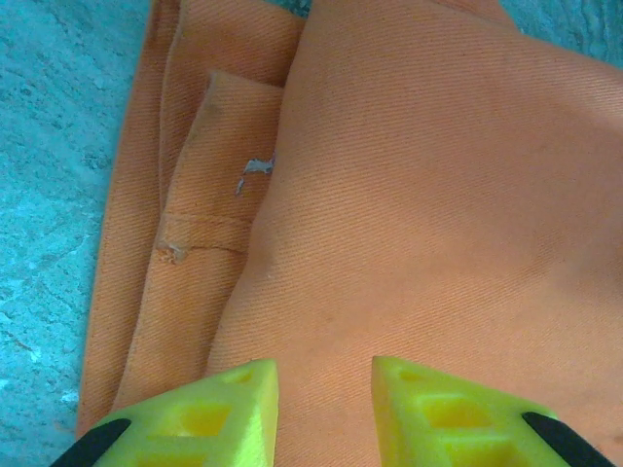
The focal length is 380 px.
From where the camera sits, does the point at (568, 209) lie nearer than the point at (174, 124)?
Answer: no
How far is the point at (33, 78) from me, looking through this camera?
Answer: around 0.119 m
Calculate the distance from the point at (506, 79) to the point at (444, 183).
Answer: around 0.044 m
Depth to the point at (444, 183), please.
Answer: around 0.138 m
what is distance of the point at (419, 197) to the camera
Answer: around 0.134 m
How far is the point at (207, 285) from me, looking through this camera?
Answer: around 0.137 m
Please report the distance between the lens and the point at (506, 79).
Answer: around 0.137 m
